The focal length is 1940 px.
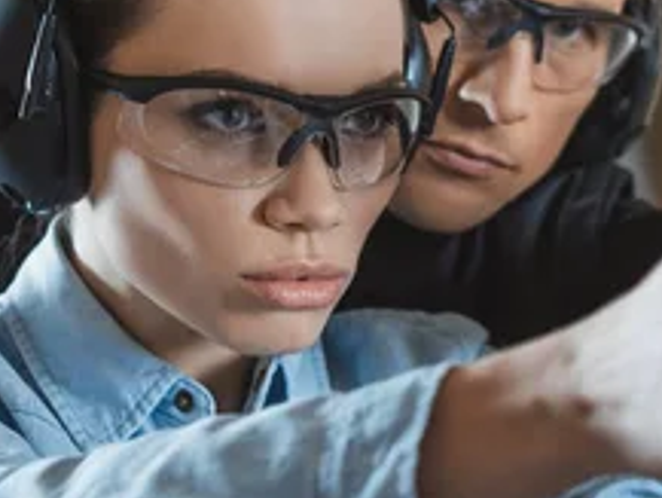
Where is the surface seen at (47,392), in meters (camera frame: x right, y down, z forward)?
(-0.12, 0.06, 0.84)

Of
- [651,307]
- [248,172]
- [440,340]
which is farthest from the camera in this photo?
[440,340]

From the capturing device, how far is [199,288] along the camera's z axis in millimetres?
775

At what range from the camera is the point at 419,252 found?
111 cm

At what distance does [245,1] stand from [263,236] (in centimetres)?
9

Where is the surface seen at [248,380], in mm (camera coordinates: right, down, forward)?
(-36, 58, 867)

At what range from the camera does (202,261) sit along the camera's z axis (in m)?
0.77

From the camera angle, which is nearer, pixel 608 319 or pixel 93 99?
pixel 608 319

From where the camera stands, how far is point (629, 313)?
0.58 metres

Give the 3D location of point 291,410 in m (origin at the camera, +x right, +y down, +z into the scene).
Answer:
(-0.01, 0.05, 0.65)

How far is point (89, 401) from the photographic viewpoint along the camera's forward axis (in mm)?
837

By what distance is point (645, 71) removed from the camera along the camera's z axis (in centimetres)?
121

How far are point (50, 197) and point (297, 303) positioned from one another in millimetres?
127

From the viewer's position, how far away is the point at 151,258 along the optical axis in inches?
31.2

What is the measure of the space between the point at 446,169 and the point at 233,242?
0.30 metres

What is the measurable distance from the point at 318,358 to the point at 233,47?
22 cm

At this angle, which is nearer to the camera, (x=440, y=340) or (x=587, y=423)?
(x=587, y=423)

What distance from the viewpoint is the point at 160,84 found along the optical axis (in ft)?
2.50

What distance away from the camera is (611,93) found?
3.99 ft

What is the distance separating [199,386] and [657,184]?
2.49 m

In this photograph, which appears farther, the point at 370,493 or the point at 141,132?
the point at 141,132

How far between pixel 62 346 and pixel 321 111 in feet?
0.55

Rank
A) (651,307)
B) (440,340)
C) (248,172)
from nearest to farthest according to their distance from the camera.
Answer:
(651,307) → (248,172) → (440,340)
